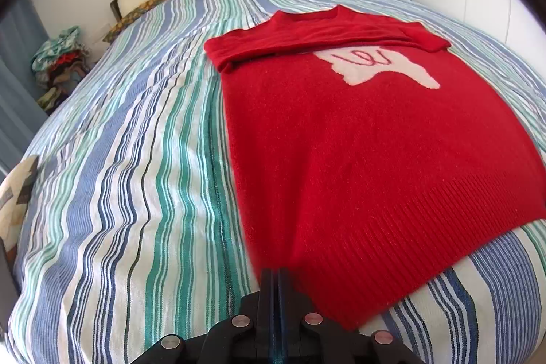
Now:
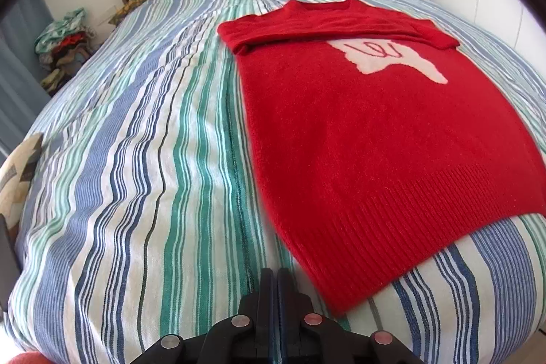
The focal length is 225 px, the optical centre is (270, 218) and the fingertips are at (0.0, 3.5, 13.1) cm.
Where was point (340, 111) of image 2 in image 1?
[326, 130]
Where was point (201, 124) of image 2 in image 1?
[184, 150]
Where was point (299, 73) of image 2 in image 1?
[284, 91]
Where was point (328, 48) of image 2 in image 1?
[315, 60]
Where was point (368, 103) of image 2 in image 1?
[355, 117]
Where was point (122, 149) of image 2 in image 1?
[109, 176]
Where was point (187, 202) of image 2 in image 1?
[170, 232]
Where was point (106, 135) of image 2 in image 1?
[95, 160]
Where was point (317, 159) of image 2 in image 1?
[300, 193]
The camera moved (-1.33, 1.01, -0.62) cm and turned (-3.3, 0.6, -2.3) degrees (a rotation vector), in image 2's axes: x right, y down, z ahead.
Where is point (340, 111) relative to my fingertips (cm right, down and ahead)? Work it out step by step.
Same point in image 1: (326, 130)
Lens distortion: too large to triangulate
Estimated depth ≈ 15.4 cm
Right of the camera ≈ 5.4 cm
Down from the camera ≈ -8.3 cm
From the fingertips = (right, down, depth) − fingertips = (5.4, -8.3, 15.4) − (0.0, 3.5, 13.1) = (5.4, -11.8, 2.3) cm
Between the fingers? no
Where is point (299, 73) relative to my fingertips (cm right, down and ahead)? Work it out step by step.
Same point in image 1: (284, 91)
Lens distortion: too large to triangulate
Estimated depth ≈ 18.7 cm
Right of the camera ≈ 2.9 cm
Down from the camera ≈ -14.3 cm
From the fingertips = (right, down, depth) − fingertips = (2.9, -14.3, 18.7) − (0.0, 3.5, 13.1) = (2.9, -17.8, 5.6) cm
Between the fingers? no
